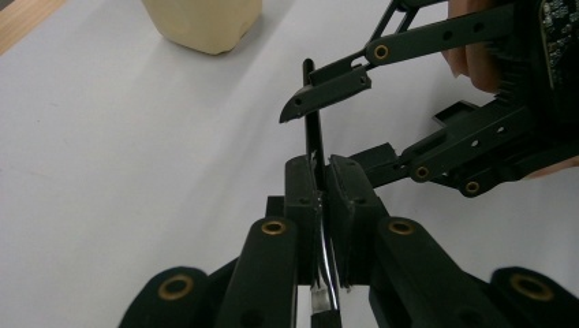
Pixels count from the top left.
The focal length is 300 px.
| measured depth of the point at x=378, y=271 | 7.2 centimetres |
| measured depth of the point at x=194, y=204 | 20.9 centimetres |
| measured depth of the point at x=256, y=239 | 6.8 centimetres |
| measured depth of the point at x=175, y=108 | 24.5 centimetres |
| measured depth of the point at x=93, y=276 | 19.1 centimetres |
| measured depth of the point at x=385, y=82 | 24.6 centimetres |
